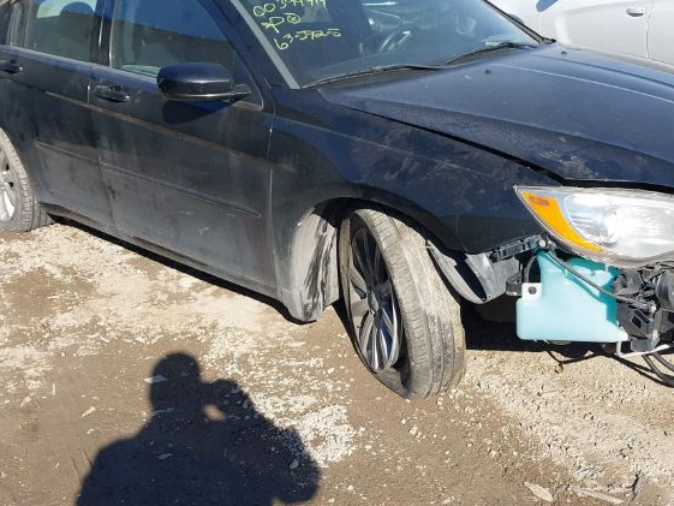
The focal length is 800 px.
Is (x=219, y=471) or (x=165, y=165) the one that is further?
(x=165, y=165)

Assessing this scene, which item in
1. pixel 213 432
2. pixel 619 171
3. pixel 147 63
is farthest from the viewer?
pixel 147 63

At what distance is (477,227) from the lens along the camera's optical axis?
2.60m

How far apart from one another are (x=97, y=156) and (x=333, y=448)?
1.98 m

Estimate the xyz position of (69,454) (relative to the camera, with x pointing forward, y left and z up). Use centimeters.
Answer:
(311, 100, -75)

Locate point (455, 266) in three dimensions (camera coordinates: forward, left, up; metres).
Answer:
(2.83, -0.42, -0.05)

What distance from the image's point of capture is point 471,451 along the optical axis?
2.95 m

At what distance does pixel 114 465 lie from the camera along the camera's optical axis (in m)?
3.03

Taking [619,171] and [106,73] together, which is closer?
[619,171]

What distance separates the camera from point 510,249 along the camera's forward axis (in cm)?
260

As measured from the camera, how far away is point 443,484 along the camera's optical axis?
280 centimetres

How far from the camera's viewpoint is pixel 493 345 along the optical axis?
3615mm

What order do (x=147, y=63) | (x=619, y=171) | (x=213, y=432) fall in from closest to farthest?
(x=619, y=171) → (x=213, y=432) → (x=147, y=63)

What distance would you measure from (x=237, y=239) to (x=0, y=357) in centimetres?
129

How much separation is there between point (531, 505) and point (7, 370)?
2.38 meters

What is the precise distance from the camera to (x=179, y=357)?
3.72 metres

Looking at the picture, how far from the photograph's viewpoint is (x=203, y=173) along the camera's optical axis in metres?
3.48

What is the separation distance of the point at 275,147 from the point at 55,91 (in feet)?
5.53

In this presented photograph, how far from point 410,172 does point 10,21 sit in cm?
321

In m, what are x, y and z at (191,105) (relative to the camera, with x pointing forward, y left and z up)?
(3.43, 0.62, 0.63)

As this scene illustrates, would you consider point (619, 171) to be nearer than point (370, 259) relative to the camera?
Yes

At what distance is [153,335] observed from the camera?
155 inches

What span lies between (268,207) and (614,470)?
1627 millimetres
